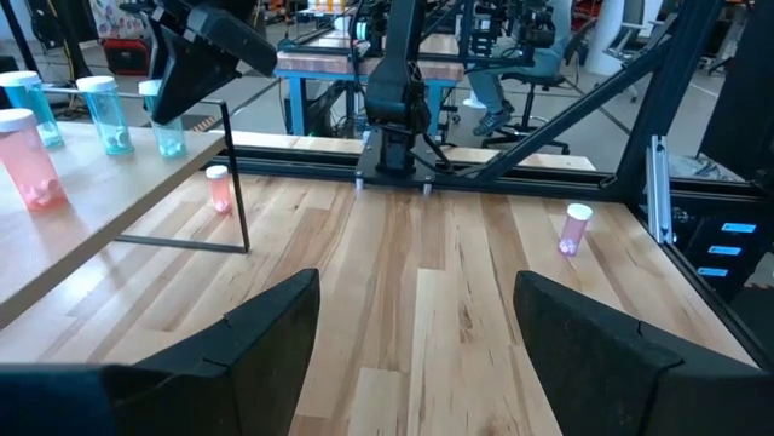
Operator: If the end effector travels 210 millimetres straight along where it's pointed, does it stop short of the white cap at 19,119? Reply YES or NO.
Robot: NO
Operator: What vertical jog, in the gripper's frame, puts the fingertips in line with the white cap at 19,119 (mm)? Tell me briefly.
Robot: You'd move 33 millimetres up.
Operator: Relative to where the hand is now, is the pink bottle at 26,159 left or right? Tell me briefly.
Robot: Left, judging by the image.
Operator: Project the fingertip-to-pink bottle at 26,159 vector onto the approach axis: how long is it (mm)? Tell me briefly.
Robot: 153 millimetres along the approach axis.
